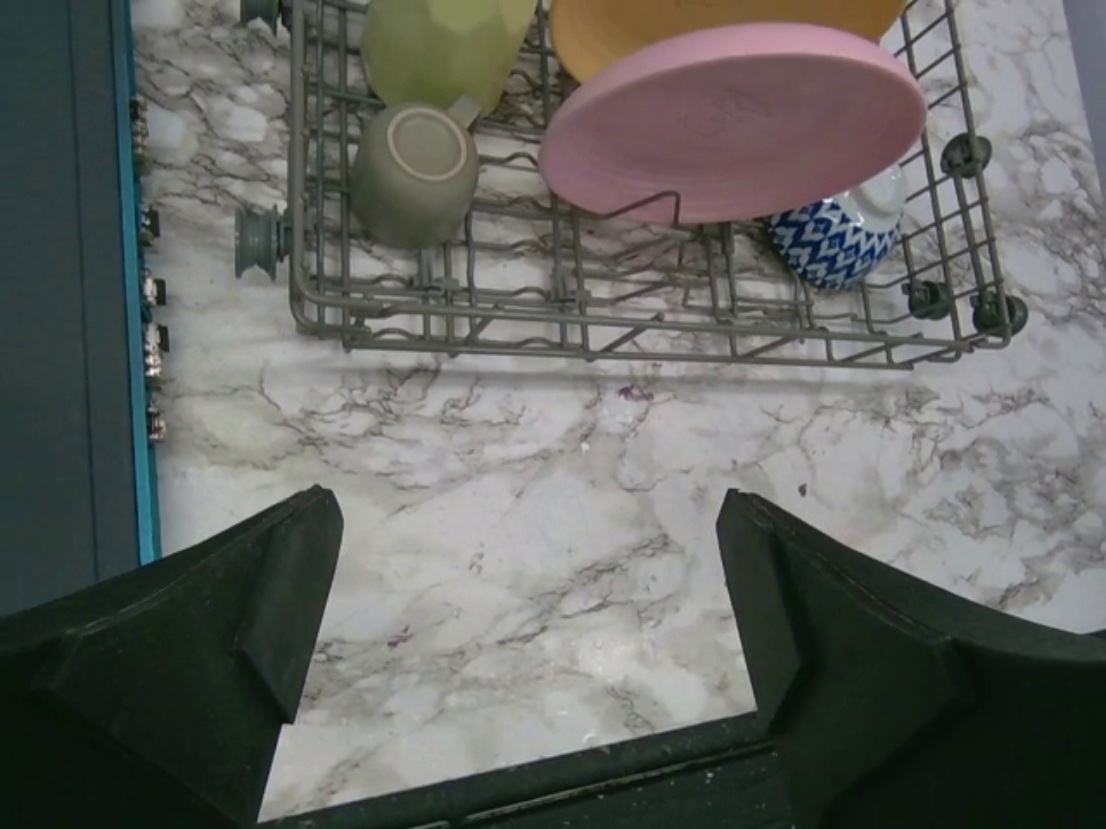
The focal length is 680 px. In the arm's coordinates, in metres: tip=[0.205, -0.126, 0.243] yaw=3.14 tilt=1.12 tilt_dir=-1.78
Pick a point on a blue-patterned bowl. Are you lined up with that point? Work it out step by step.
Blue-patterned bowl: at (832, 240)
Spot straight below the gripper: (374, 540)
Offset right in the picture ≈ 0.291 m
Offset up in the picture ≈ 0.205 m
Picture right, in the arm's axes = (cos(yaw), sin(yaw)) = (cos(3.14), sin(3.14)) = (-1.000, 0.002)
Picture up, in the arm's axes = (-sin(yaw), cos(yaw)) = (-0.002, -1.000)
Move = offset right · picture right + offset up · picture up = 0.291 · (-1.000, 0.002) + 0.205 · (-0.002, -1.000) = (-0.291, -0.204) m
Target = tip + move = (0.205, -0.126) + (-0.291, -0.204) = (-0.086, -0.330) m
Length of the move = √((-0.291)² + (-0.204)²) = 0.355 m
Lined up (within 0.02 m)? 0.355 ≥ 0.02, so no
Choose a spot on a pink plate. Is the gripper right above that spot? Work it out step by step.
Pink plate: at (754, 120)
Spot straight below the gripper: (374, 540)
Offset right in the picture ≈ 0.166 m
Offset up in the picture ≈ 0.216 m
Picture right, in the arm's axes = (cos(yaw), sin(yaw)) = (cos(3.14), sin(3.14)) = (-1.000, 0.002)
Picture up, in the arm's axes = (-sin(yaw), cos(yaw)) = (-0.002, -1.000)
Move = offset right · picture right + offset up · picture up = 0.166 · (-1.000, 0.002) + 0.216 · (-0.002, -1.000) = (-0.166, -0.216) m
Target = tip + move = (0.205, -0.126) + (-0.166, -0.216) = (0.039, -0.342) m
Length of the move = √((-0.166)² + (-0.216)²) = 0.272 m
Lined up (within 0.02 m)? 0.272 ≥ 0.02, so no
